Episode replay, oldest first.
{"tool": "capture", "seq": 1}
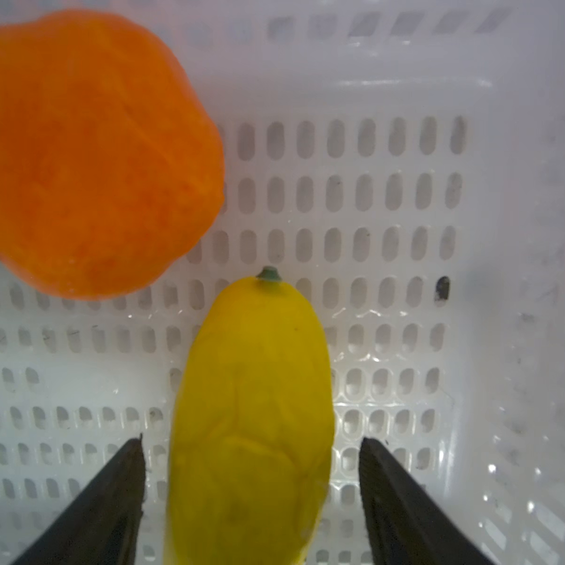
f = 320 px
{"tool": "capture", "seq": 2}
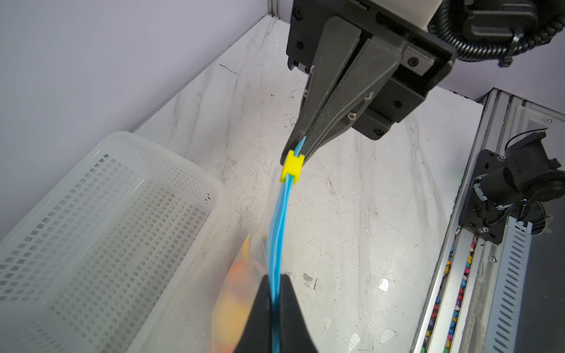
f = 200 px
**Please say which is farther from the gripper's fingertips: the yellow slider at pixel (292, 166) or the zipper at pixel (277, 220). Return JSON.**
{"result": "yellow slider"}

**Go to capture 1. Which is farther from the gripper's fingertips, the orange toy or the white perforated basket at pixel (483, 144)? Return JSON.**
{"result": "white perforated basket"}

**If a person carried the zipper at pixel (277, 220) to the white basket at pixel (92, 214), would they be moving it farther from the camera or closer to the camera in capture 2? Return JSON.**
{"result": "farther"}

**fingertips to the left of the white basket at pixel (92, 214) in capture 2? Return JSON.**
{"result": false}

